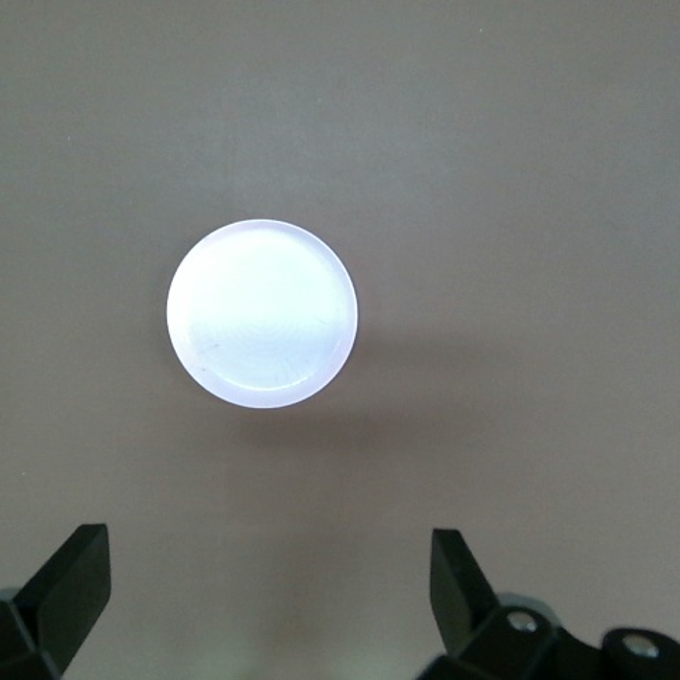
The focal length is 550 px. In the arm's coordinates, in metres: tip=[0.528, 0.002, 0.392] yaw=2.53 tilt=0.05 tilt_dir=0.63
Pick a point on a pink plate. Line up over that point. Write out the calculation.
Pink plate: at (262, 313)
Going straight down, the gripper lands at: (302, 338)
Offset right in the image: about -0.040 m
Offset up in the image: about 0.026 m
Image right, in the arm's axes = (cos(yaw), sin(yaw)) = (cos(2.53), sin(2.53)) = (-0.819, 0.574)
Image up, in the arm's axes = (-sin(yaw), cos(yaw)) = (-0.574, -0.819)
Move = offset right * image right + offset up * image up = -0.040 * (-0.819, 0.574) + 0.026 * (-0.574, -0.819) = (0.018, -0.044) m
Target = tip + move = (0.528, 0.002) + (0.018, -0.044) = (0.546, -0.042) m
Length of the move = sqrt(0.018^2 + (-0.044)^2) = 0.048 m
Lined up before the move (within 0.02 m)? 0.048 >= 0.02, so no
